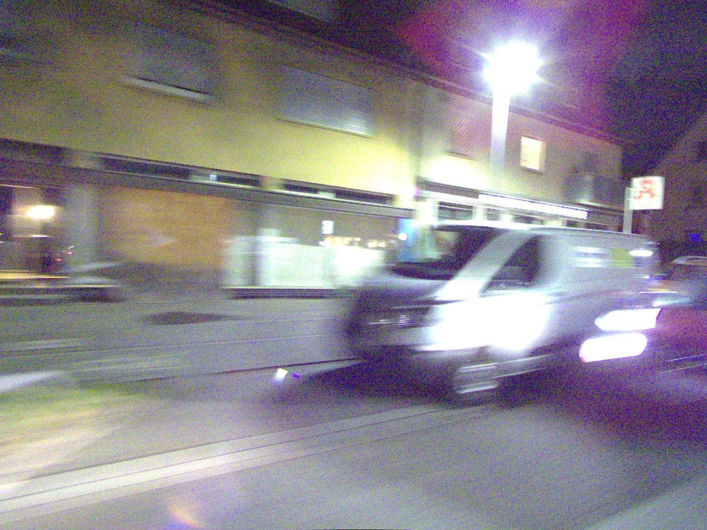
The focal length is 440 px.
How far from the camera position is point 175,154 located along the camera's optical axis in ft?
35.5

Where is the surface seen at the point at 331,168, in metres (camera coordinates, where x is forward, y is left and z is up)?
(13.01, 0.66, 2.75)

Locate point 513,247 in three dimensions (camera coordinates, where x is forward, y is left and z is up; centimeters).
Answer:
(558, -206, 22)

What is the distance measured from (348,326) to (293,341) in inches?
81.7

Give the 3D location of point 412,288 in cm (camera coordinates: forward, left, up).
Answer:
(446, -61, -23)

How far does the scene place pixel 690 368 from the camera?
12.4 ft

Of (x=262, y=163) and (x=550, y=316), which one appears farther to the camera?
(x=262, y=163)

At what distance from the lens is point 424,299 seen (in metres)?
4.33

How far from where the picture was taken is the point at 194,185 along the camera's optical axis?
10.5 m

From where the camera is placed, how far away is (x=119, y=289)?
32.1 ft

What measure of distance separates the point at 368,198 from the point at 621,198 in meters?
11.6

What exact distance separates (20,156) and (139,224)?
8.98ft

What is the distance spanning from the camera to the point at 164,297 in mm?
10265

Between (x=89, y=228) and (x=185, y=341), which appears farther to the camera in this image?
(x=89, y=228)

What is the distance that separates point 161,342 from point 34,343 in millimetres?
1596

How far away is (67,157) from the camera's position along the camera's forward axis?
999 centimetres

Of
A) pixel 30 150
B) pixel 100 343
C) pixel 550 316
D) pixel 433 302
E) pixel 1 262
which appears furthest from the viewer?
pixel 1 262

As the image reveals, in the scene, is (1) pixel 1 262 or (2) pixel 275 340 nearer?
(2) pixel 275 340

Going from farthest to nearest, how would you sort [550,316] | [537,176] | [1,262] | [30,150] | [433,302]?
1. [537,176]
2. [1,262]
3. [30,150]
4. [550,316]
5. [433,302]

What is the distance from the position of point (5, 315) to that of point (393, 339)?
7301 millimetres

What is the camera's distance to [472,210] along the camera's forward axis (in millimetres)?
15938

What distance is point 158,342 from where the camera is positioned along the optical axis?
20.7 ft

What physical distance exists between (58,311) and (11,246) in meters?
5.00
